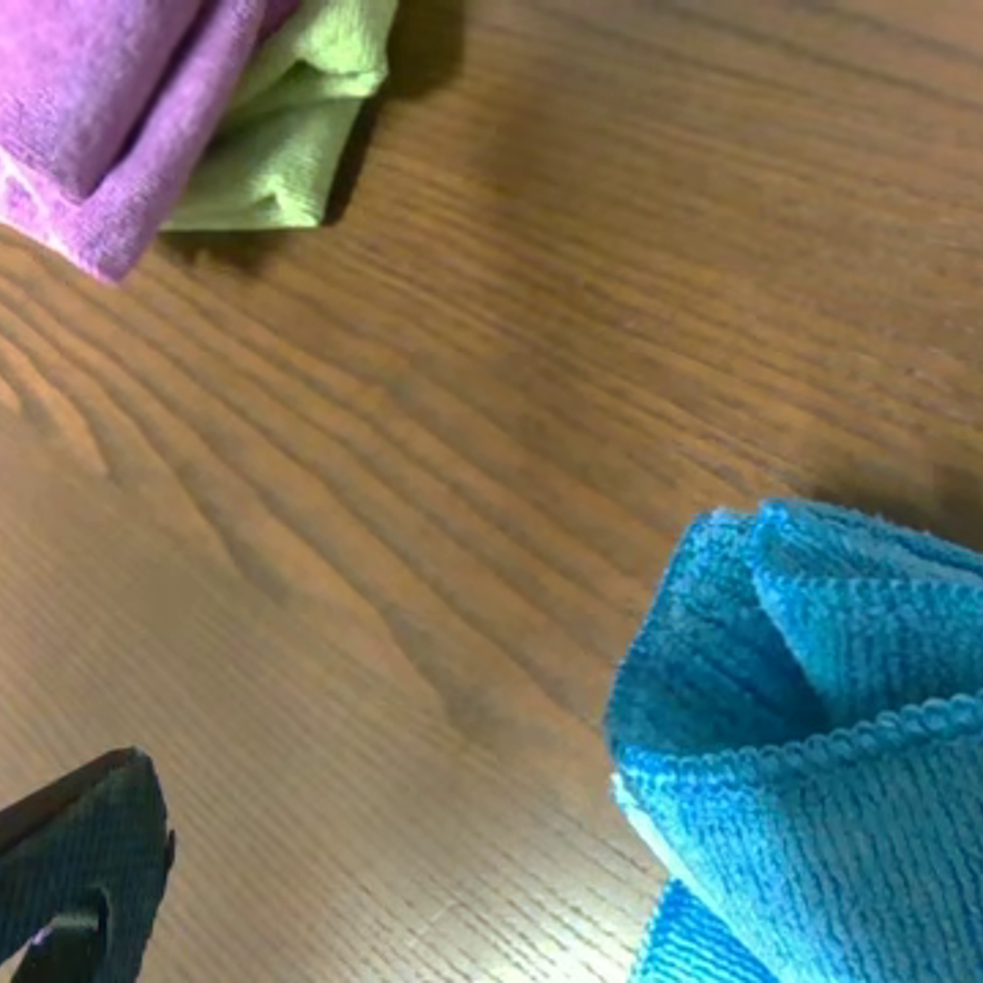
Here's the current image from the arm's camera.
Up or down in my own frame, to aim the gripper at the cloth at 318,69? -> up
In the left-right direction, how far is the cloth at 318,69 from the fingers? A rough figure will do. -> left by 8 centimeters
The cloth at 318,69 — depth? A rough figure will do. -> 27 centimeters
